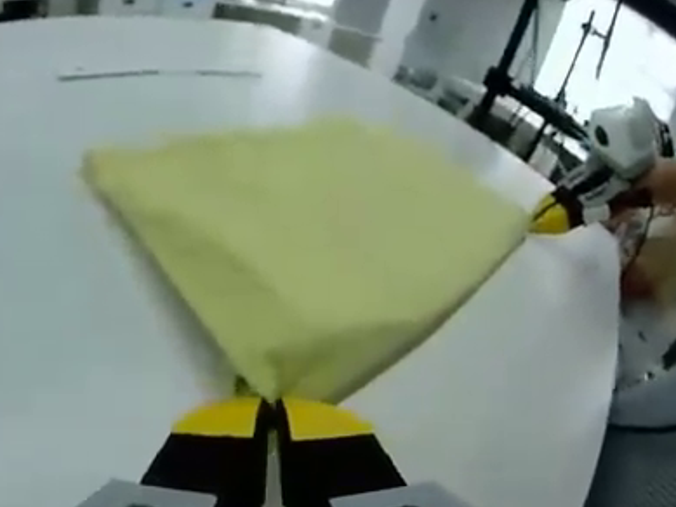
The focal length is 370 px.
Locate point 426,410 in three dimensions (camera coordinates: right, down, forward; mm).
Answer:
(43, 71, 155)

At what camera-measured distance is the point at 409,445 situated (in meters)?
0.14

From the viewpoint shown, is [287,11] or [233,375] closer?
[233,375]

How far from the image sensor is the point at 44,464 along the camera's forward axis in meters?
0.08

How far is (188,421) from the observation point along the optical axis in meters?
0.09

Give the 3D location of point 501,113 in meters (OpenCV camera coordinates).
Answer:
(1.014, -0.811, 1.960)

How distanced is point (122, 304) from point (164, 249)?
0.04 metres

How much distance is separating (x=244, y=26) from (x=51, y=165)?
0.93m

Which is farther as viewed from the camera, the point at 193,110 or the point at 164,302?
the point at 193,110

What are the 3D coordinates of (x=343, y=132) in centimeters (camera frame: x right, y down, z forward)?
(0.8, -12.7, 37.7)

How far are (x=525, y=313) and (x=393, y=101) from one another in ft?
1.63

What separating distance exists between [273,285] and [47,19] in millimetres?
914

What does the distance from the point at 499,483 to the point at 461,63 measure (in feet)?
16.58

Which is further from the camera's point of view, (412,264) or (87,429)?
(412,264)

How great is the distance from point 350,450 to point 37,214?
0.19 m

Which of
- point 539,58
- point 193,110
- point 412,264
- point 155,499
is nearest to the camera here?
point 155,499

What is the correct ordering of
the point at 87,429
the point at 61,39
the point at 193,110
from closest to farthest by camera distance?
the point at 87,429 → the point at 193,110 → the point at 61,39

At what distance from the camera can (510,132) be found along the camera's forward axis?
2049 millimetres

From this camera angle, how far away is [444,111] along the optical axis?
0.74 m

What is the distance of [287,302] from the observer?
6.68 inches

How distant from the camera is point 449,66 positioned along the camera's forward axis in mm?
4314

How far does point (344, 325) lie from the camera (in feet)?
0.56

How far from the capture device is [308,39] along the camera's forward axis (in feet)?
9.15
